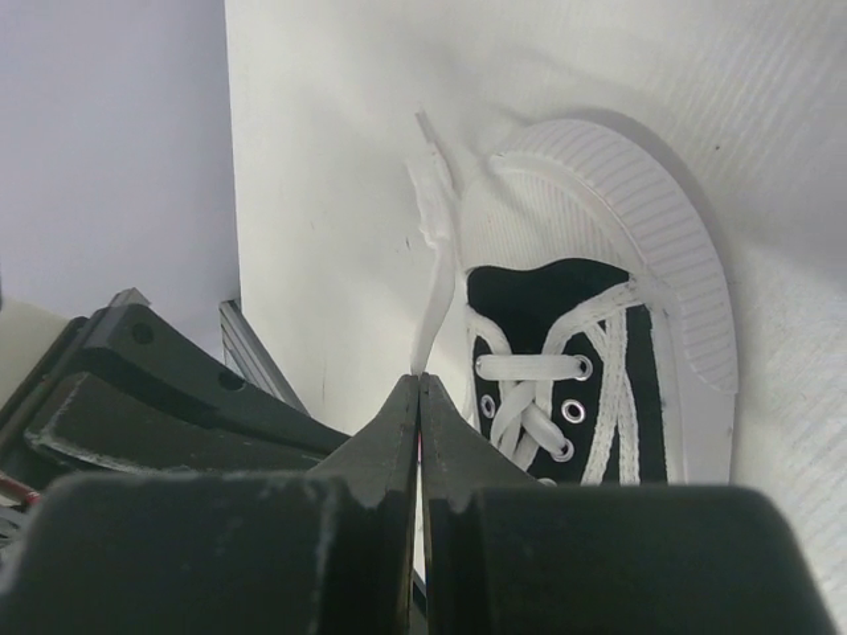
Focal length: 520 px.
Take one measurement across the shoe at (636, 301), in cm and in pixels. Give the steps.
Physical span ≈ 9.0 cm
Opposite edges: (468, 318), (727, 293)
Span in the image = √((727 - 468)² + (318 - 293)²) = 260 px
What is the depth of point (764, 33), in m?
0.142
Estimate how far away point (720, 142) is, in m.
0.158
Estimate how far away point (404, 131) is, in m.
0.283
